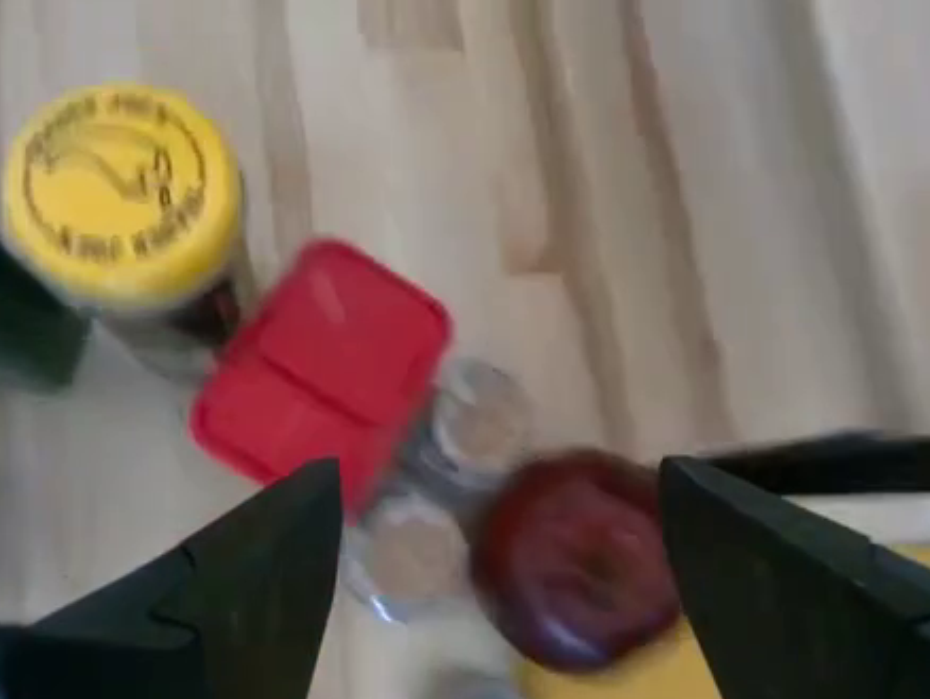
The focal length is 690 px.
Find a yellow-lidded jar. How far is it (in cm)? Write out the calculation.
Position in the image: (119, 175)
Opposite edges: (73, 301), (214, 125)
Size in the image = √((214 - 73)² + (301 - 125)²) = 226 px
Real size ≈ 4.8 cm
Depth = focal length × real size / size in the image = 690 × 4.8 / 226 = 14.7 cm
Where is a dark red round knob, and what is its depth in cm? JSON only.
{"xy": [572, 557], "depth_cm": 19.2}
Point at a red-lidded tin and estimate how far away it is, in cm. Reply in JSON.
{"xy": [319, 377], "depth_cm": 17.5}
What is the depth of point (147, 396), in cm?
24.2
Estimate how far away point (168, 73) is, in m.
0.262
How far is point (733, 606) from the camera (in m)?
0.085
